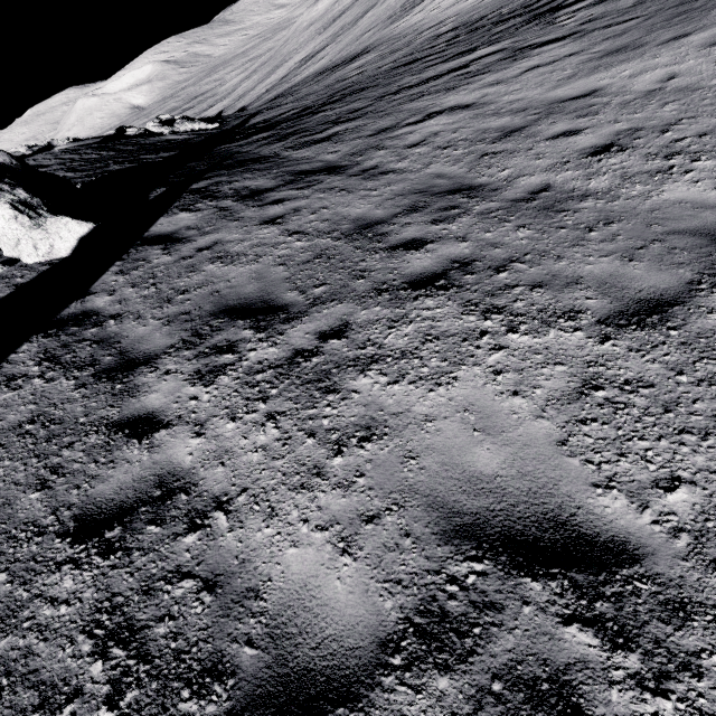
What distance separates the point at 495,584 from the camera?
228 cm

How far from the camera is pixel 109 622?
2.57 meters

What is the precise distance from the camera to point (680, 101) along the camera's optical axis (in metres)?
6.09

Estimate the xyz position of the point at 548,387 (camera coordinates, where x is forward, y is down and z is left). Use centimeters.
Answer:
(309, 26, -165)

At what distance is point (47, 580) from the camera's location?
9.33ft

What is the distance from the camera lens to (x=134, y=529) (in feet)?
10.00

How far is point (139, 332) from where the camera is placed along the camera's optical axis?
5.16 meters

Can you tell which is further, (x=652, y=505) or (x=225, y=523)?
(x=225, y=523)

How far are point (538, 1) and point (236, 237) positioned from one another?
18446 millimetres

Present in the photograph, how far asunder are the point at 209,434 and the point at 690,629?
12.4ft

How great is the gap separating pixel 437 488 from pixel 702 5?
43.7 feet

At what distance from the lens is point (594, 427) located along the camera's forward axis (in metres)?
2.78

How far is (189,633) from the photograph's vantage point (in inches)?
96.6

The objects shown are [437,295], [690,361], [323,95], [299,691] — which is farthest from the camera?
[323,95]

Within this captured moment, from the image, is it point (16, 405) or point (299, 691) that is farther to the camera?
point (16, 405)

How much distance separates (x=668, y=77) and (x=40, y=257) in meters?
13.2

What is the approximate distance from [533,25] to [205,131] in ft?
59.2

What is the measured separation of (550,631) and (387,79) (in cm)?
1854

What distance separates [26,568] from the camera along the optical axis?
2.93m

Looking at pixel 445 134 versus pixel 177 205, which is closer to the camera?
pixel 445 134

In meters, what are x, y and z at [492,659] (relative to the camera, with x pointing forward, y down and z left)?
(2.06, 1.73, -0.78)

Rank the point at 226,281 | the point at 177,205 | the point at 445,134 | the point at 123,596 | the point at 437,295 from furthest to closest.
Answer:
the point at 177,205, the point at 445,134, the point at 226,281, the point at 437,295, the point at 123,596

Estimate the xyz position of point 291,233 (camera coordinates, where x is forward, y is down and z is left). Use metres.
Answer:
(6.54, -2.28, 1.22)
